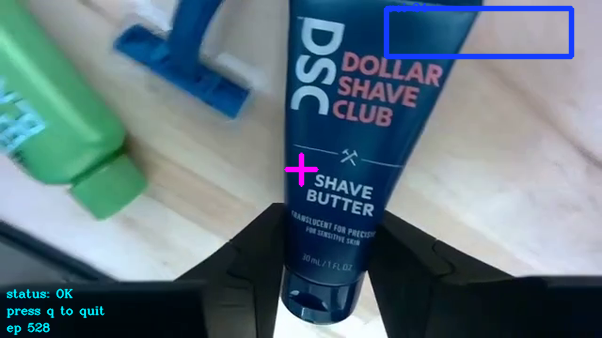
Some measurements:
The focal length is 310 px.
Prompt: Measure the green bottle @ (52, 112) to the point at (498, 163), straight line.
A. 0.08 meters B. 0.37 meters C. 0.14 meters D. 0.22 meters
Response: C

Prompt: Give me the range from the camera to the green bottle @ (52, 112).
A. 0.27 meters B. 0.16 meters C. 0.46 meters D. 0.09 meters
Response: D

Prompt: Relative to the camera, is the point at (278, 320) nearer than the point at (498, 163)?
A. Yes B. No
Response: B

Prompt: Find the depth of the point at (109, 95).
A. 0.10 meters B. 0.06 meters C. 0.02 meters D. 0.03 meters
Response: A

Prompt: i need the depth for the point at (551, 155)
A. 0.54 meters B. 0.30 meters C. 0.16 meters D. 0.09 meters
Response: D

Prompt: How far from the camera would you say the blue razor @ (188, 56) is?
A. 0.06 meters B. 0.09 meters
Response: B

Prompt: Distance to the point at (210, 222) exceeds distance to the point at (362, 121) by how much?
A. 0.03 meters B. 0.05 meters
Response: B

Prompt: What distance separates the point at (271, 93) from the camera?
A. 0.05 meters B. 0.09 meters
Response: B

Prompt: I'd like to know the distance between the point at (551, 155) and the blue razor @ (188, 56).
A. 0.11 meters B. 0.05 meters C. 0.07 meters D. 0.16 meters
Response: A

